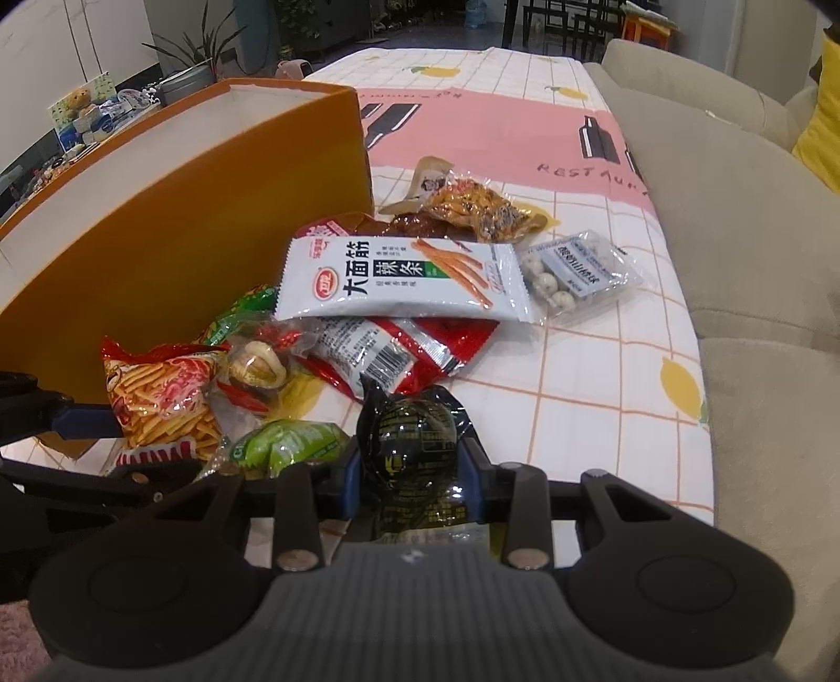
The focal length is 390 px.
Now determine: the white packet near (331, 275) or the dark green packet near (409, 436), which is farther from the camera? Answer: the white packet
distance from the white packet near (331, 275) to the dark green packet near (409, 436)? (in centimeters) Answer: 11.2 cm
How long is the white packet near (331, 275) from one end to the other? (in centimeters) Answer: 14.0 cm
